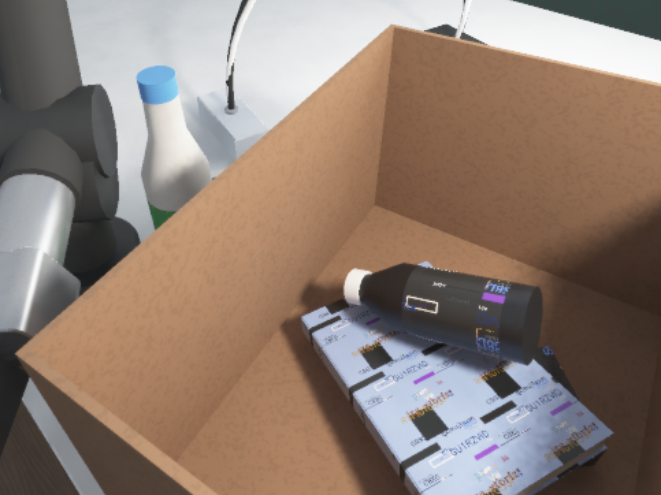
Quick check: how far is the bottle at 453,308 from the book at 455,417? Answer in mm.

76 mm

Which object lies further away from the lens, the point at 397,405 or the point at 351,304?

the point at 351,304

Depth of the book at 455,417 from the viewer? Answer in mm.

409 mm

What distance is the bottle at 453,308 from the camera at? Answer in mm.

408 mm

